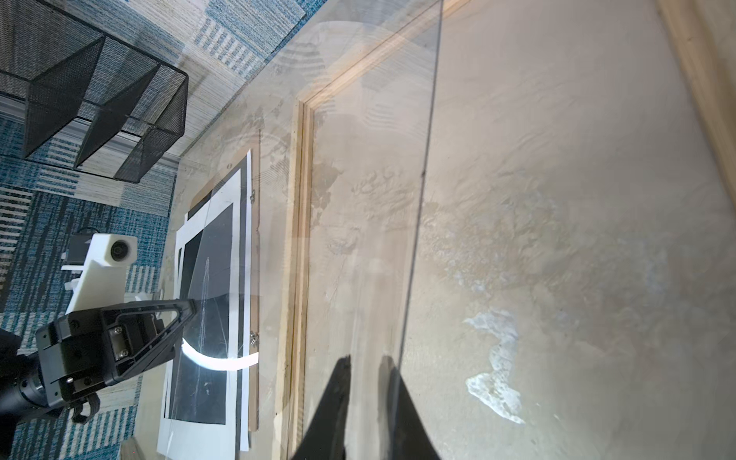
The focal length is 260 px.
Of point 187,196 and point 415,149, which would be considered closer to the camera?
point 415,149

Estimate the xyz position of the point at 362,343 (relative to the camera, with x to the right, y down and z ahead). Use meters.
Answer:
(-0.005, 0.093, 0.231)

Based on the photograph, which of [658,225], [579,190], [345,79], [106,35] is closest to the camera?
[658,225]

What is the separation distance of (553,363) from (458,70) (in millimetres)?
209

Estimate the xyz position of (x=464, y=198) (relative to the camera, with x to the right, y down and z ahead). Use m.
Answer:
(0.072, -0.022, 0.197)

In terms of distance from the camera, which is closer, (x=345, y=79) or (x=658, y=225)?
(x=658, y=225)

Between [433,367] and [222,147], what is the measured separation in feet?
1.819

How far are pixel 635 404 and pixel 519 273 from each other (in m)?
0.073

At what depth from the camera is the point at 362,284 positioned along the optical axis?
0.799ft

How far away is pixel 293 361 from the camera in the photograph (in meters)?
0.279

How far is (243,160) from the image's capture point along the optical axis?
45.4 cm

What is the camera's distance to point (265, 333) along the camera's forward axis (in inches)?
12.93

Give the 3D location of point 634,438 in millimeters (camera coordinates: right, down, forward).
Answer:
(125, 91, 126)

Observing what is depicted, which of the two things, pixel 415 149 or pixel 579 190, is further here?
pixel 415 149

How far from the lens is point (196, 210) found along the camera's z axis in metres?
0.566

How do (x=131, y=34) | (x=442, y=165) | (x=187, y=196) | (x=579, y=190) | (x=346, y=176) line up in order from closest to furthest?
(x=579, y=190) < (x=442, y=165) < (x=346, y=176) < (x=131, y=34) < (x=187, y=196)

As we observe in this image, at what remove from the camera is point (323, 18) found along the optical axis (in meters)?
0.373

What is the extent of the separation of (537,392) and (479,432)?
44mm

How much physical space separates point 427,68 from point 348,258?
0.182 m

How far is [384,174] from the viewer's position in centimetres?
24.9

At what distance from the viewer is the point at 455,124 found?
21.2 centimetres

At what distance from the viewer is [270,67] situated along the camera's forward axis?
18.05 inches

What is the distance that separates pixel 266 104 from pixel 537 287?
1.497ft
